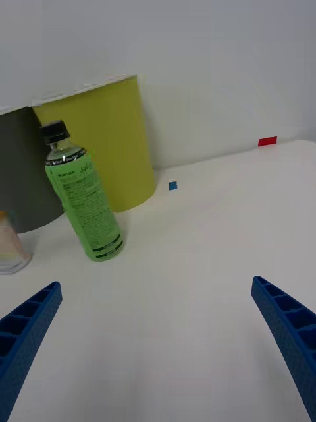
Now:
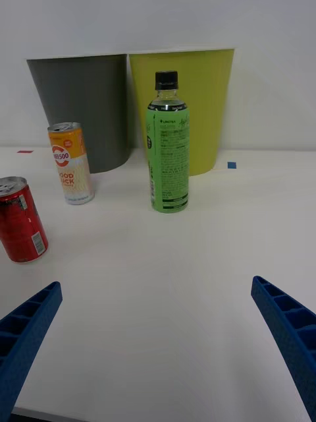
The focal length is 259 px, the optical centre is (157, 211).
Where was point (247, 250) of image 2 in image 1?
[183, 288]
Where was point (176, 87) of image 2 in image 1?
[68, 135]
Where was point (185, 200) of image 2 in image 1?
[119, 242]
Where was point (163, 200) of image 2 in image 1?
[93, 250]
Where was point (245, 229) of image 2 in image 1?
[182, 262]
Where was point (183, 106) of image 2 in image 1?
[79, 153]
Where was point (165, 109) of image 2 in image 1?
[62, 162]
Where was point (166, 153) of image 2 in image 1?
[77, 204]
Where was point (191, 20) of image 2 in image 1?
[93, 55]
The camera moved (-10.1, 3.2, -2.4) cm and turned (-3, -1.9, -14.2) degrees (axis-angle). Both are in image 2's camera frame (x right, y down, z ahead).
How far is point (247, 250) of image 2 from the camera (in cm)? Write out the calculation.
Same point in image 1: (183, 288)
Lens distortion: small
Corrected for the turn = (183, 288) rotated by (3, 1.9, 14.2) degrees = (173, 279)
Shift in x = 173 - 247 = -74 px
Pixels from centre = 173 - 157 = 16 px
Depth = (focal length · move right - pixels from centre · move ahead) / shift = (259 · (-10.1) - 16 · (-2.4)) / (-74) = (-2615.9 - (-38.4)) / (-74) = -2577.5 / (-74) = 34.8 cm
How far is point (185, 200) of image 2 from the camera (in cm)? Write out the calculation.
Same point in image 1: (119, 242)
Lens distortion: small
Corrected for the turn = (119, 242) rotated by (3, 1.9, 14.2) degrees = (123, 219)
Shift in x = 123 - 185 = -62 px
Pixels from centre = 123 - 157 = -34 px
Depth = (focal length · move right - pixels from centre · move ahead) / shift = (259 · (-10.1) - (-34) · (-2.4)) / (-62) = (-2615.9 - 81.6) / (-62) = -2697.5 / (-62) = 43.5 cm
